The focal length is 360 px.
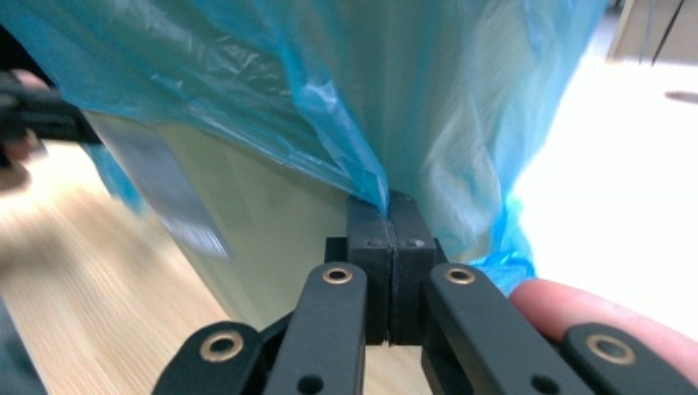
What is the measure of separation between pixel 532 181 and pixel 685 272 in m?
0.105

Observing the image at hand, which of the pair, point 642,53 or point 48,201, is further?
point 642,53

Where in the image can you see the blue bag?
[354, 140]

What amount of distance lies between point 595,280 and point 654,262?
0.040 meters

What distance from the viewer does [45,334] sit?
0.693 feet

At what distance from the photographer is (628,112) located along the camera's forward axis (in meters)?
0.350

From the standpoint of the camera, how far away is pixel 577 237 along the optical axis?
226mm

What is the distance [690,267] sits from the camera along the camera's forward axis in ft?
0.656

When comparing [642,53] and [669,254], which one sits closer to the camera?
[669,254]

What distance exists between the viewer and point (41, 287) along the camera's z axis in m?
0.243

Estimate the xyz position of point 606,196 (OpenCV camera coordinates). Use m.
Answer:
(0.185, 0.000, 0.254)

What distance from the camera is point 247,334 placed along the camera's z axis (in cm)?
6.2

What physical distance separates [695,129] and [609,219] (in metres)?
0.170

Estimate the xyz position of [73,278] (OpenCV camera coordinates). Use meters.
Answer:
(-0.191, 0.057, 0.246)

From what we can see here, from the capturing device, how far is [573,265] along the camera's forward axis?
0.209 meters

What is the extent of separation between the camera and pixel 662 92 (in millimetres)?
374

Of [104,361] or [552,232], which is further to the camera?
[552,232]

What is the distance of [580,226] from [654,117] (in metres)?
0.197
